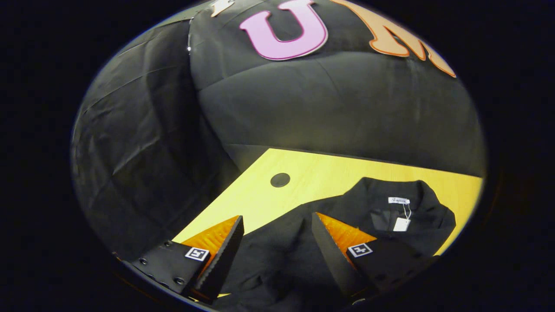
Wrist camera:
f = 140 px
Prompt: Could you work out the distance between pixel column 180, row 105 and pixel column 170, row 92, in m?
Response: 0.101 m

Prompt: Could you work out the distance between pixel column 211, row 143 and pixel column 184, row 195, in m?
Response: 0.383 m

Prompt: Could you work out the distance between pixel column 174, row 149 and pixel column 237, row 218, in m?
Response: 0.690 m

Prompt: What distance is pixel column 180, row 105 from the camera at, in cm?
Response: 53.0 cm

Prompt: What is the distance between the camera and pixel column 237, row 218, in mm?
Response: 140 mm

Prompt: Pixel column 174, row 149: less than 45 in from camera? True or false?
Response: true

